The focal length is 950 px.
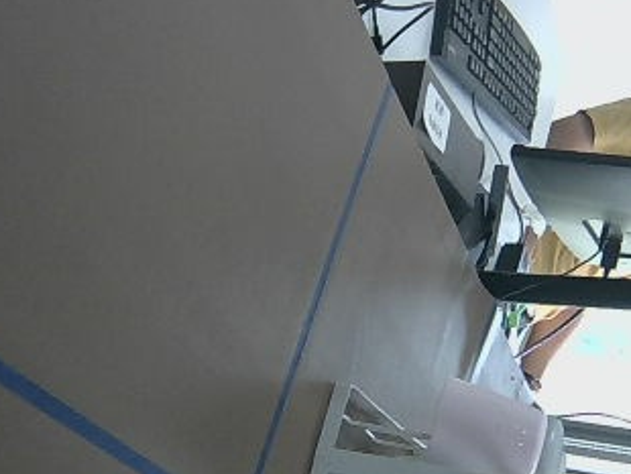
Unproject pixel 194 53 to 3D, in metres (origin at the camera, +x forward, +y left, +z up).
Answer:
(0.573, 0.073, 0.109)

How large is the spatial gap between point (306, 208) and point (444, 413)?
0.20 metres

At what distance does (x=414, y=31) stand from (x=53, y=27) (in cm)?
73.6

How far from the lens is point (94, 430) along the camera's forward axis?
0.51 meters

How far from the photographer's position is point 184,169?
1.876 ft

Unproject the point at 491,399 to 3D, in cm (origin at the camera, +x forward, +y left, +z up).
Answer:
(75.3, -14.0, -13.0)

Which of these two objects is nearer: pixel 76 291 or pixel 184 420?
pixel 76 291

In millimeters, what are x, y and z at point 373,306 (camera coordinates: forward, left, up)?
(841, -51, -62)

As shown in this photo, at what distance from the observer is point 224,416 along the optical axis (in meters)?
0.63

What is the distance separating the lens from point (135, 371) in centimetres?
53.9

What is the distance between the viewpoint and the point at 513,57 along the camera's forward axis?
144.5cm

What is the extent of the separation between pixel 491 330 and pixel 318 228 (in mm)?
482

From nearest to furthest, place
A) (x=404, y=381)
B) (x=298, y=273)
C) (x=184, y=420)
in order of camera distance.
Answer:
(x=184, y=420), (x=298, y=273), (x=404, y=381)

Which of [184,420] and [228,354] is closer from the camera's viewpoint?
[184,420]

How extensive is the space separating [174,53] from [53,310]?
171 millimetres

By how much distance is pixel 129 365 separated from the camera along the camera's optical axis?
533 mm

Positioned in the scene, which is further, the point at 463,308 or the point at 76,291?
the point at 463,308

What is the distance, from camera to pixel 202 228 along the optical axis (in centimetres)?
59.1

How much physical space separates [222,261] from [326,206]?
0.15 meters

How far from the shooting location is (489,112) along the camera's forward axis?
140.2 centimetres

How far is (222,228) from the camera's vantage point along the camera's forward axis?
0.61 metres

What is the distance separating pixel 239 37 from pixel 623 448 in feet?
3.34

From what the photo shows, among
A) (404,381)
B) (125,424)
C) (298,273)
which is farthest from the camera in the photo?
(404,381)
